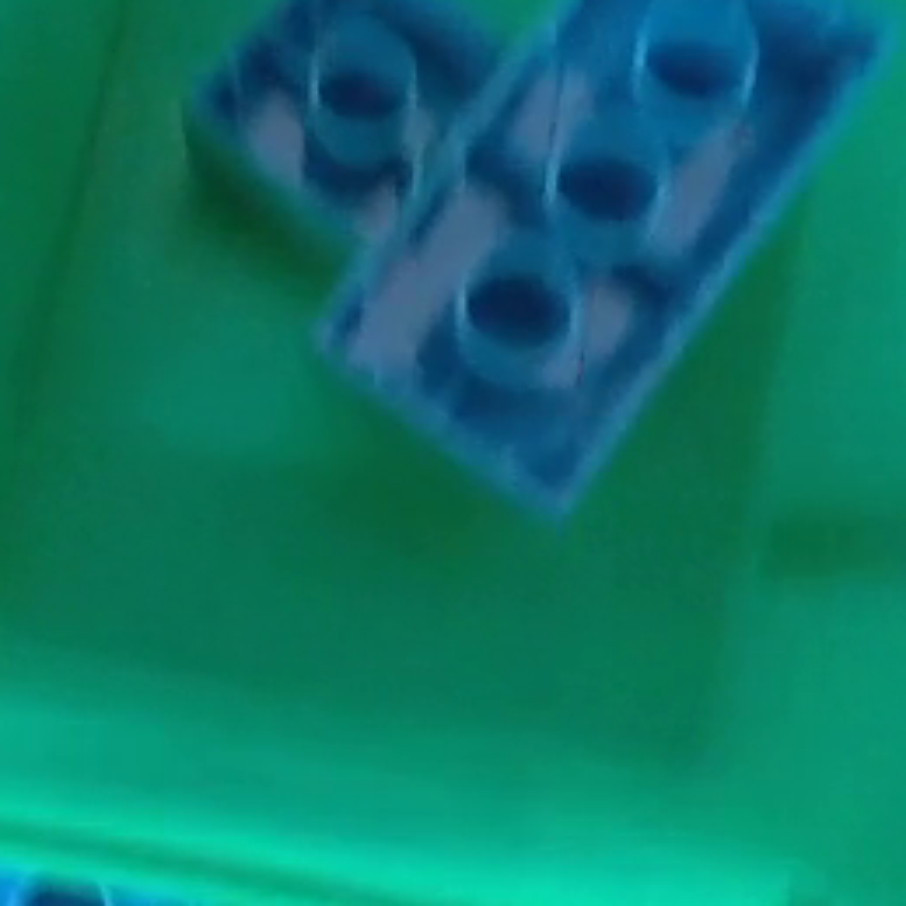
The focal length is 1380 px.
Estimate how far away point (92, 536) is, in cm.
18.4
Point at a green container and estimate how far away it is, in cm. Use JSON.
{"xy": [886, 613], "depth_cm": 15.3}
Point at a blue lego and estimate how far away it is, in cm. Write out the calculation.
Position in the image: (613, 176)
Endpoints: (483, 92), (733, 272)
Span in the image = √((733 - 483)² + (272 - 92)²) = 308 px
Real span ≈ 3.2 cm
Distance from the camera = focal length · real span / span in the image = 1380 · 3.2 / 308 = 14.3 cm
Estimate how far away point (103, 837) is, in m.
0.149
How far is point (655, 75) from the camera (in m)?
0.146
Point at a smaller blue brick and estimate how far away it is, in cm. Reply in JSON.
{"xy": [327, 113], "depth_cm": 16.7}
